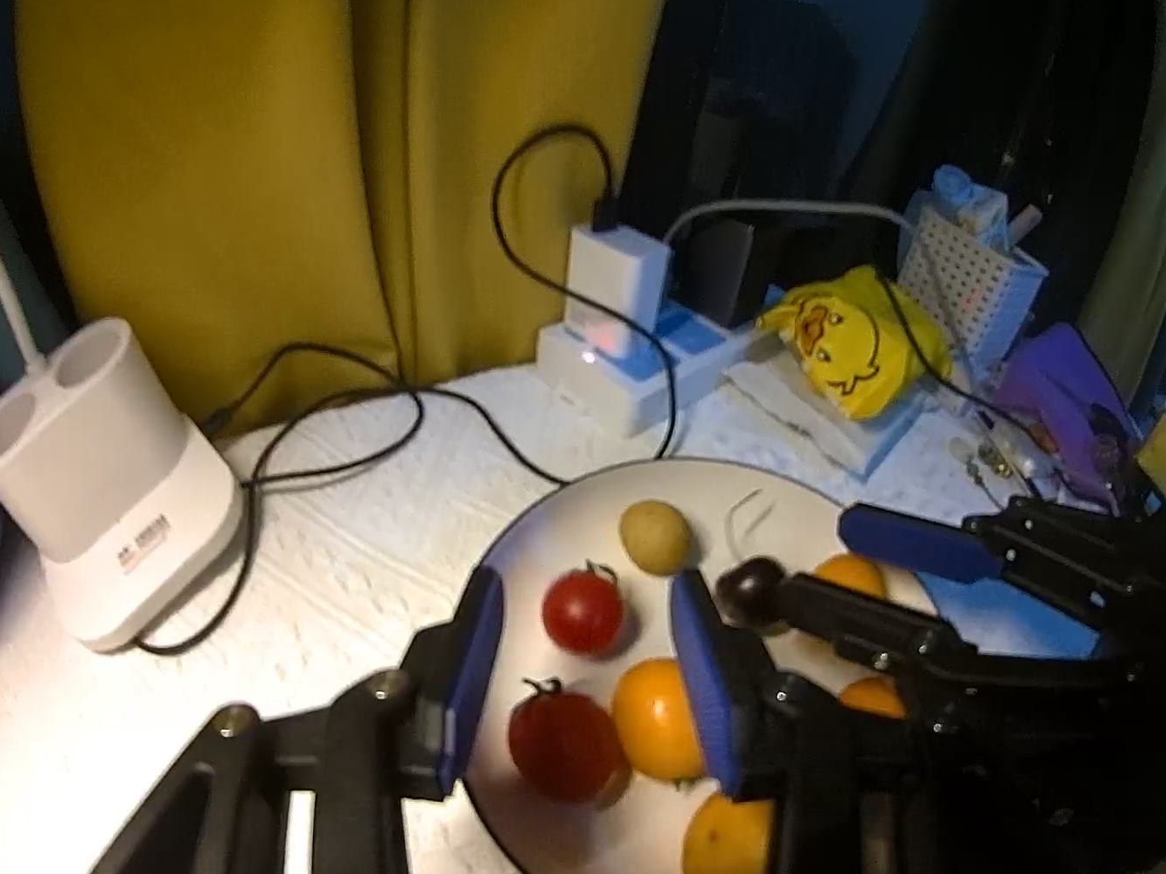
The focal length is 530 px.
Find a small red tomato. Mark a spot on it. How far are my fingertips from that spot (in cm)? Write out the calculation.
Where the fingertips would meet: at (581, 592), depth ~ 13.1 cm
Small red tomato: at (583, 610), depth ~ 15.4 cm
Ahead = object depth - fingertip depth = 15.4 - 13.1 = 2.3 cm
Right of the fingertips ~ 0.1 cm
Down from the fingertips ~ 1.2 cm
Total distance = sqrt(ahead**2 + right**2 + down**2) = sqrt(2.3**2 + 0.1**2 + 1.2**2) = 2.6 cm
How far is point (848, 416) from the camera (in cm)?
26.1
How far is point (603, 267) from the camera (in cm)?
23.9
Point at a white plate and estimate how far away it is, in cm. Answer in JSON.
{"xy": [534, 517], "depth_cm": 18.0}
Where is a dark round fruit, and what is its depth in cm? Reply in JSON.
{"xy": [750, 581], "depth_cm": 16.5}
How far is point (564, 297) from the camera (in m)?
0.268
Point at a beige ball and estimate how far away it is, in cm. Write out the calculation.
Pixel: (654, 534)
Opposite edges: (623, 549), (690, 527)
Size in the image = sqrt((690 - 623)**2 + (549 - 527)**2) = 71 px
Actual size ~ 2.5 cm
Depth = focal length * actual size / size in the image = 530 * 2.5 / 71 = 18.7 cm
